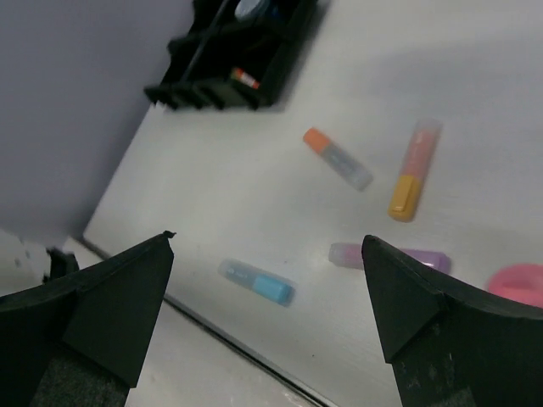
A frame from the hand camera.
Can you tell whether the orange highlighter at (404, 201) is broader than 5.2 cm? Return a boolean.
false
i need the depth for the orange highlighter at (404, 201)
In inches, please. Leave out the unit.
13.2
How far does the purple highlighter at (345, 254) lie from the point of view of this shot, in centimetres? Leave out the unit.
35.5
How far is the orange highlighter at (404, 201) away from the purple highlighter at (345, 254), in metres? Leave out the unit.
0.082
